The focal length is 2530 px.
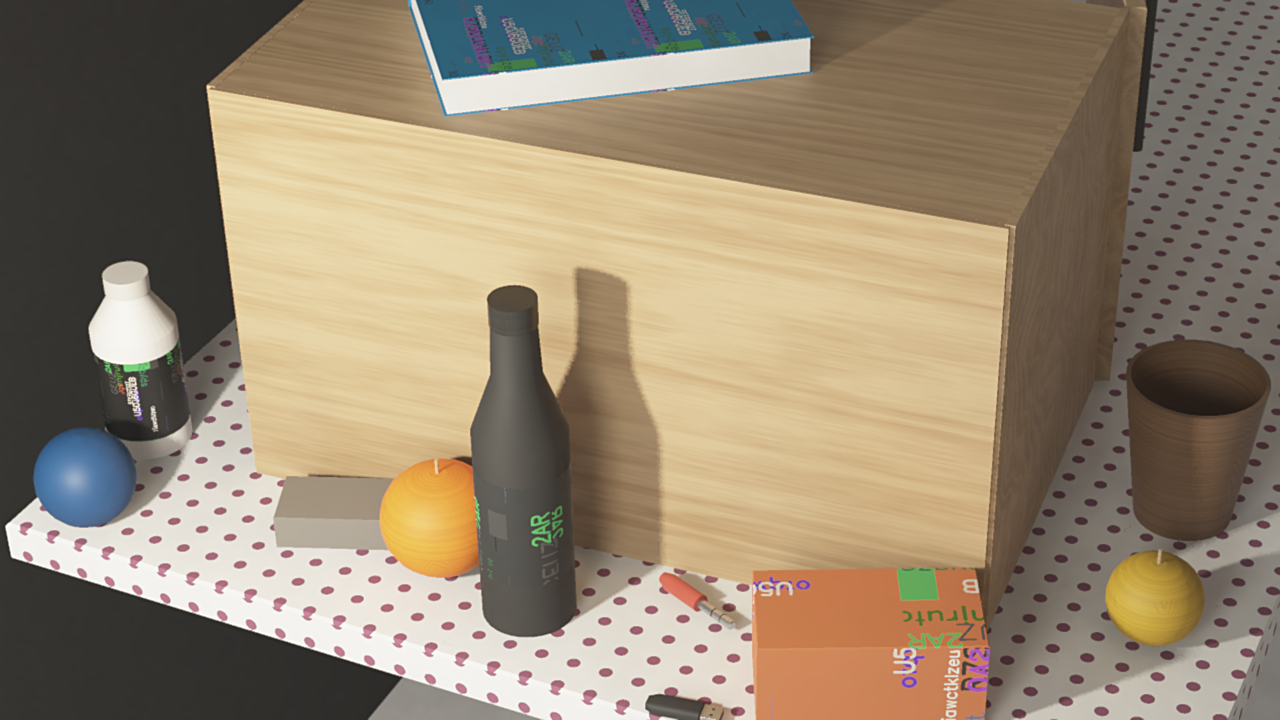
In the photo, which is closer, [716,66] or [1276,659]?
[716,66]

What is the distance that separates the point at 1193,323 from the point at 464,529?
0.601 meters

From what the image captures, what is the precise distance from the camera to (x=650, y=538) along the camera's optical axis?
162.6 centimetres

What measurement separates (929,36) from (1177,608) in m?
0.391

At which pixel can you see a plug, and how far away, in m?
(682, 708), 1.506 m

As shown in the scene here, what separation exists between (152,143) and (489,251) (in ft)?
2.135

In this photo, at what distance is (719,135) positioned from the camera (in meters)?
1.504

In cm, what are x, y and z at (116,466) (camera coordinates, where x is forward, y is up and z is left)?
(165.0, -7.0, 34.2)

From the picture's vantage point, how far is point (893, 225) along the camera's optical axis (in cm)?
143.3

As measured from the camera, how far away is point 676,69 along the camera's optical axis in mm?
1548

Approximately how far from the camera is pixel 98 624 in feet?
7.213

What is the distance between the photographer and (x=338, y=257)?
1.599m

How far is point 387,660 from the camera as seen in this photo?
5.215 feet

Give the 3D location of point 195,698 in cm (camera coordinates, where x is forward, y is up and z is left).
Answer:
(238.2, -31.9, 41.9)

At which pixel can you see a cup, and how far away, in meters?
[1186, 449], 1.594 meters

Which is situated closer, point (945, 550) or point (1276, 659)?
point (945, 550)

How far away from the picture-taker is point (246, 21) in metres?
2.201

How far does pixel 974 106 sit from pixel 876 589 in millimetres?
297
